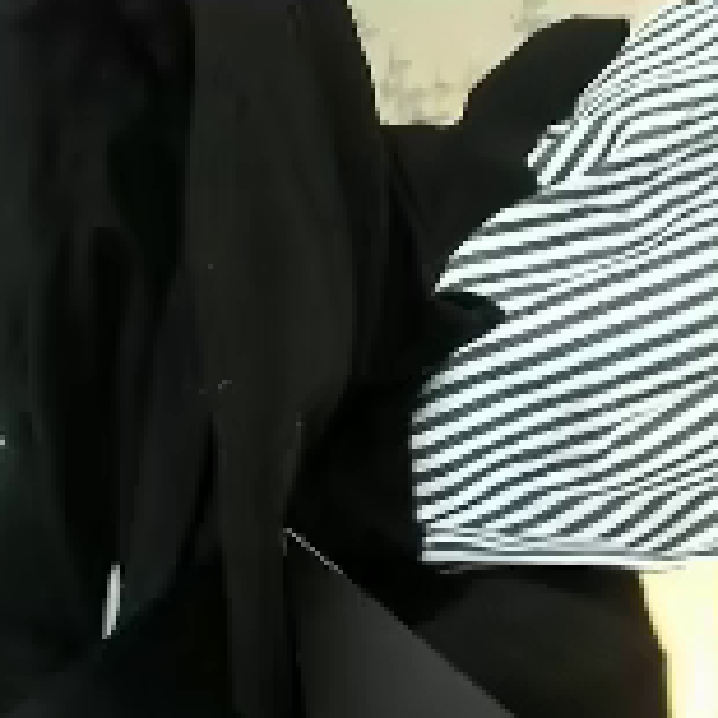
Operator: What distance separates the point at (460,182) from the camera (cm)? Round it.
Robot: 42 cm
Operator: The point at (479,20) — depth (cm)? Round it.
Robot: 57 cm
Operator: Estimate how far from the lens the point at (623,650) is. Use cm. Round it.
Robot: 34 cm
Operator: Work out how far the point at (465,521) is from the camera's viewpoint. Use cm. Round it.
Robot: 37 cm
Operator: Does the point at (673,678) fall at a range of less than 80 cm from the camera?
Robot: yes
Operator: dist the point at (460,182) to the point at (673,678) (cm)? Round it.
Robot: 20 cm
